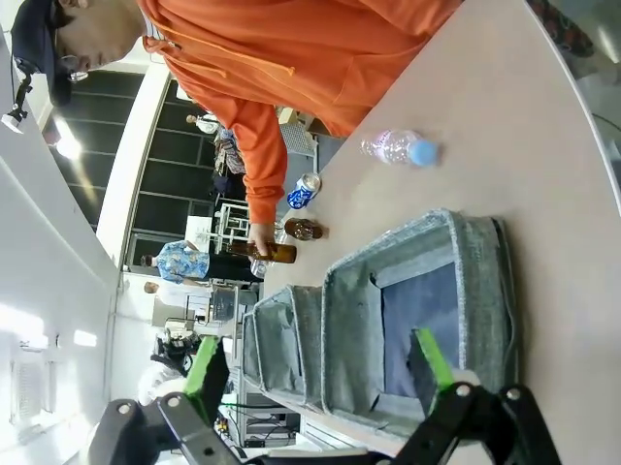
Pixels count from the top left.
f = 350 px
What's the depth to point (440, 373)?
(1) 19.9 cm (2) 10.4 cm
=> 2
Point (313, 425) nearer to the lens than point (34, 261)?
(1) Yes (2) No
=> 1
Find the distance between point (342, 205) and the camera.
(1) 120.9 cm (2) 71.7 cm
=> 2
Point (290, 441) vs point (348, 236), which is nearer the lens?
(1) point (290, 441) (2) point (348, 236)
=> 2
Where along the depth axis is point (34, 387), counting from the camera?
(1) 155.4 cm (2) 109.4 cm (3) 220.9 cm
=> 3
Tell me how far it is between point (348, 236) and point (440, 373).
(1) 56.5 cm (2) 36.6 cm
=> 1
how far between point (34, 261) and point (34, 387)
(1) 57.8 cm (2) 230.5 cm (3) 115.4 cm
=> 3
